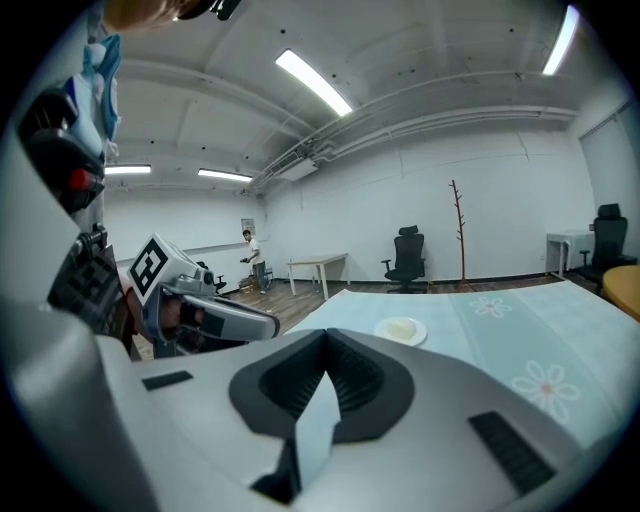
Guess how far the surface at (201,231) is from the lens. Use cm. 315 centimeters
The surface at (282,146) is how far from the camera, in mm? 2776 millimeters
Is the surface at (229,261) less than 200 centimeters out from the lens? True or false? False
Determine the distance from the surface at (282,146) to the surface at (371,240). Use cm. 274 centimeters
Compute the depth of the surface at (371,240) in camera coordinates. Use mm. 2792 millimeters
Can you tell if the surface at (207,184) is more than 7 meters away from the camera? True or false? False
